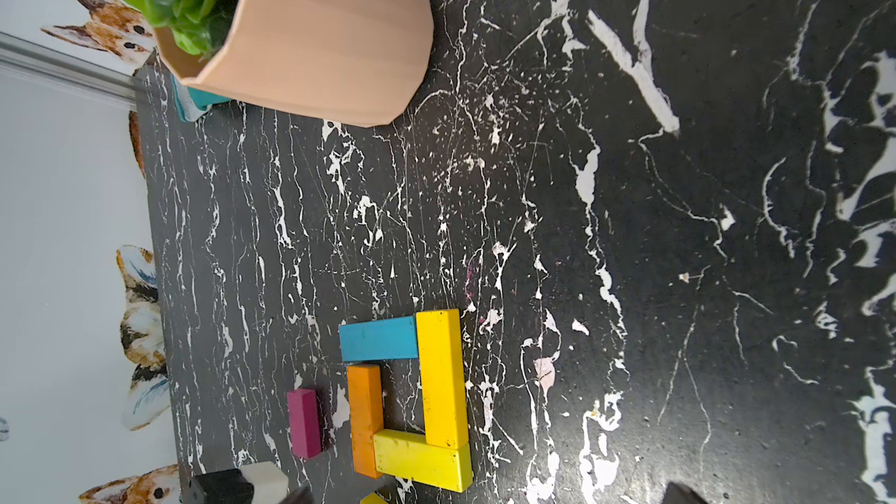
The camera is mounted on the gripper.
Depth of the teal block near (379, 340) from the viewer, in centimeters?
Maybe 28.2 centimeters.
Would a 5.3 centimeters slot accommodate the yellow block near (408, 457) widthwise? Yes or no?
yes
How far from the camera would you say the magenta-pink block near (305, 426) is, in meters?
Estimated at 0.347 meters.
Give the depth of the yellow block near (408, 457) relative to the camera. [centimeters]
Somewhere near 27.2 centimeters.
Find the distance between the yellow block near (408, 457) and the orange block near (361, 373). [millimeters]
Around 75 millimeters, point to point.
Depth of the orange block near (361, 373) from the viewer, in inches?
11.7 inches from the camera.
